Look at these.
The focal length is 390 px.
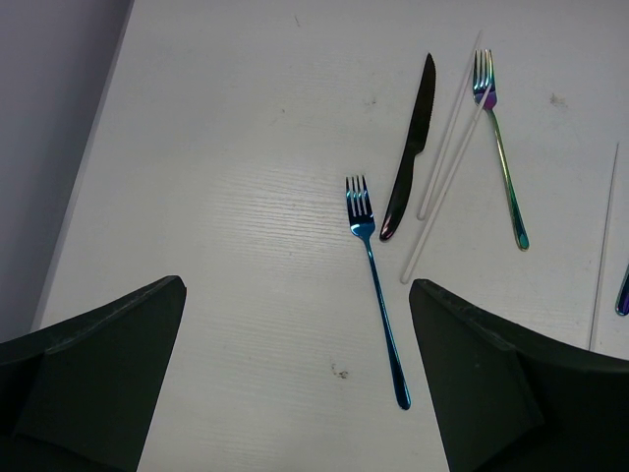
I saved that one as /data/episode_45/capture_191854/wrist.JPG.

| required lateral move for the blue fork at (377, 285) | right |
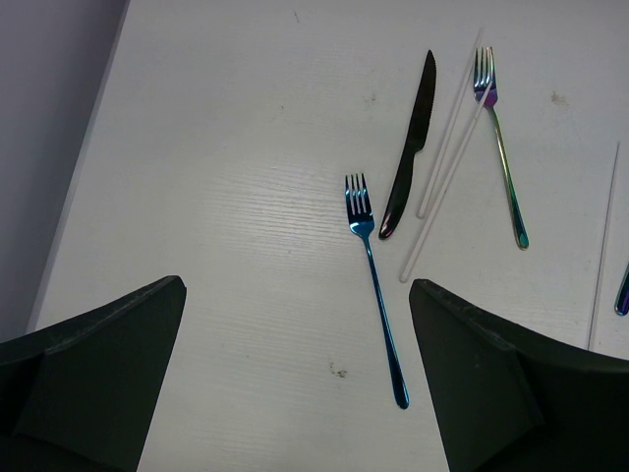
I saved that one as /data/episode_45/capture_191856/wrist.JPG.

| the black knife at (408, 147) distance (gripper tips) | 277 millimeters |
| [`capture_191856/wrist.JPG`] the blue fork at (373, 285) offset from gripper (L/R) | right: 63 millimeters |
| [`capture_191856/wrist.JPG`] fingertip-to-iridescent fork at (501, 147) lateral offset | right: 196 millimeters |
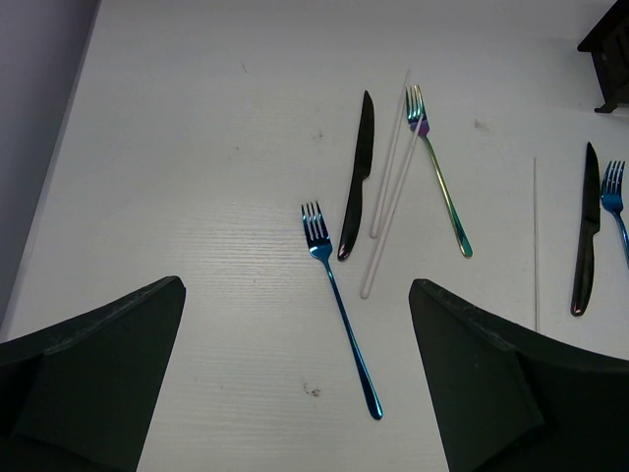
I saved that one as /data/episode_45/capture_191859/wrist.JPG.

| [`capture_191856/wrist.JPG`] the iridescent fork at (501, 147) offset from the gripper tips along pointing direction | 235 millimeters |
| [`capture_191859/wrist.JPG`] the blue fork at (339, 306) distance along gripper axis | 108 millimeters |
